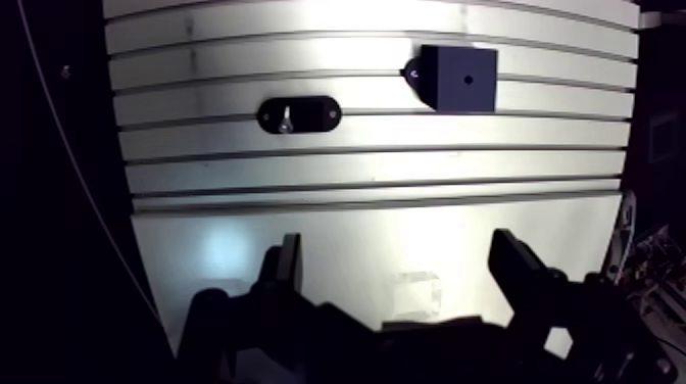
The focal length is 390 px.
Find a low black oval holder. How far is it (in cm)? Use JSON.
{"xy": [289, 114], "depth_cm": 46.9}
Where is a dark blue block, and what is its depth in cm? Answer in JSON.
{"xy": [458, 68], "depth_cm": 40.2}
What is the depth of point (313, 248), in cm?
55.1
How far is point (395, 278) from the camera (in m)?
0.580
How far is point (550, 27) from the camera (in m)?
0.444
